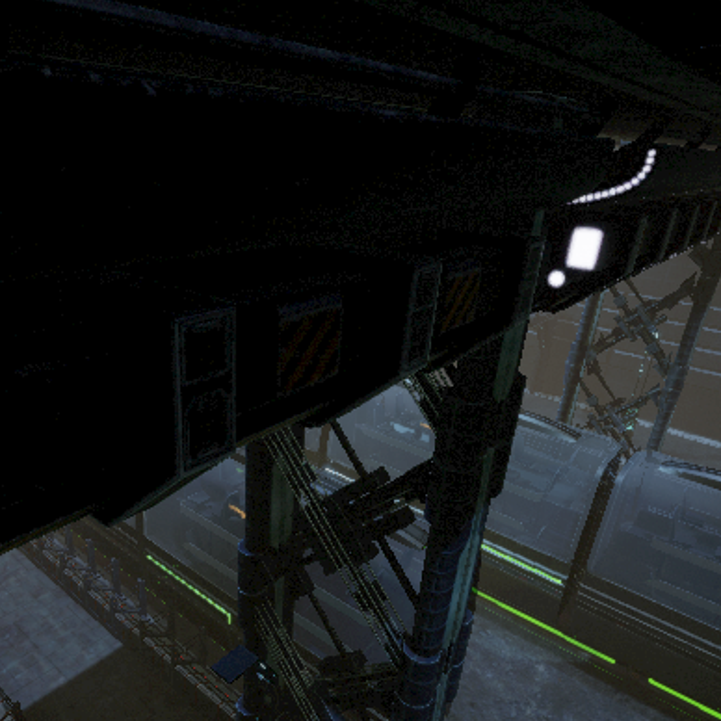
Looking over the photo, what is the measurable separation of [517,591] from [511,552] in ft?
4.13

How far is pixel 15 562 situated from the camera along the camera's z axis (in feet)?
52.6

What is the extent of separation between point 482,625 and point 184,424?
17983mm

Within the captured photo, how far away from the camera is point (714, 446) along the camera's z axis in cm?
2873

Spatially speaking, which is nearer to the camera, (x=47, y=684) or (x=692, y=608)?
(x=47, y=684)

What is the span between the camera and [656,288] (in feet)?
97.3

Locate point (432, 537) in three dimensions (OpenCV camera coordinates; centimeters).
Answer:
(67, 177, 582)

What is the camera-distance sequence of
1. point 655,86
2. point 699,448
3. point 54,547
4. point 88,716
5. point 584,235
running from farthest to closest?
1. point 699,448
2. point 54,547
3. point 88,716
4. point 584,235
5. point 655,86

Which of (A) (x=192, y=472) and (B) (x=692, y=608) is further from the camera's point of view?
(B) (x=692, y=608)

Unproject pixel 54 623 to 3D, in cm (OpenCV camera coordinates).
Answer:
(-798, 686, 1407)

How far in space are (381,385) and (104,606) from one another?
46.5 feet

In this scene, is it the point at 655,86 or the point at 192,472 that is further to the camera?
the point at 655,86

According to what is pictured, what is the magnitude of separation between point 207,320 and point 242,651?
680cm

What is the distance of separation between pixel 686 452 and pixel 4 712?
27.6 metres

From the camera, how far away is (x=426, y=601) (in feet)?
19.7

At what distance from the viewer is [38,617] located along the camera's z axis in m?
14.2

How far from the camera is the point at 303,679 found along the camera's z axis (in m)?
7.67

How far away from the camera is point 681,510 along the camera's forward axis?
15.4 metres

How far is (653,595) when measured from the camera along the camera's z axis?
50.0ft

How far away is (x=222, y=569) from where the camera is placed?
13.4 m

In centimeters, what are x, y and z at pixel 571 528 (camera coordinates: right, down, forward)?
(612, 509, 1806)

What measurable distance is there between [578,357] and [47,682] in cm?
1656

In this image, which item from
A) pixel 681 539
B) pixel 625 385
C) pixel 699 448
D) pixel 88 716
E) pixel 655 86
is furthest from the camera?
pixel 625 385
